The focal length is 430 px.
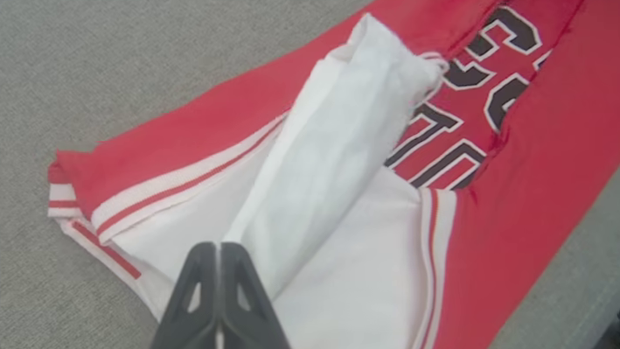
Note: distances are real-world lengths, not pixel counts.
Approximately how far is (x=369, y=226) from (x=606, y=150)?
0.145 metres

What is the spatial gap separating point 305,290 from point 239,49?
5.76 inches

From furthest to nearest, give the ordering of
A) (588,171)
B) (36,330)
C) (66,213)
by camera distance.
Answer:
(588,171) → (66,213) → (36,330)

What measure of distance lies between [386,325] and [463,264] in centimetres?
4.7

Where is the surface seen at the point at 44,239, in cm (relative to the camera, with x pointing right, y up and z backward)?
(-12.3, -2.9, -17.9)

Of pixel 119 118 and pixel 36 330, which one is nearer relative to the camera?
pixel 36 330

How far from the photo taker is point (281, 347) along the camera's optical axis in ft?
0.231

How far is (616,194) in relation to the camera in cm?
24.8

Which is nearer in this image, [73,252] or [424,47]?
[73,252]

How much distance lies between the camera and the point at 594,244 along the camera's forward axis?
23.2 cm

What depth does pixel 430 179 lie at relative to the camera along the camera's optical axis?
22.7 centimetres

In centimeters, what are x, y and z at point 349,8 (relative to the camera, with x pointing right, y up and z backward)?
(2.2, 9.9, -27.9)

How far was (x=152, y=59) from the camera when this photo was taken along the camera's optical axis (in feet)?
0.794

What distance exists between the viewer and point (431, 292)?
181 mm

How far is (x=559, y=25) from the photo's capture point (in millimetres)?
297

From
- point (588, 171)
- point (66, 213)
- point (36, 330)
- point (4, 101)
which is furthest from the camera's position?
point (588, 171)

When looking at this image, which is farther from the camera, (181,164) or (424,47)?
(424,47)

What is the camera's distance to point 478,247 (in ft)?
0.676

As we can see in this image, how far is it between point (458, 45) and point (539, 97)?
0.169 feet

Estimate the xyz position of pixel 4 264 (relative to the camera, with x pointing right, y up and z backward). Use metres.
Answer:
(-0.138, -0.040, -0.170)

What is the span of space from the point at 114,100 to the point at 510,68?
221 millimetres

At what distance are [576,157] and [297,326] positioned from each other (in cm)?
17.3

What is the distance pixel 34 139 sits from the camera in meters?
0.206
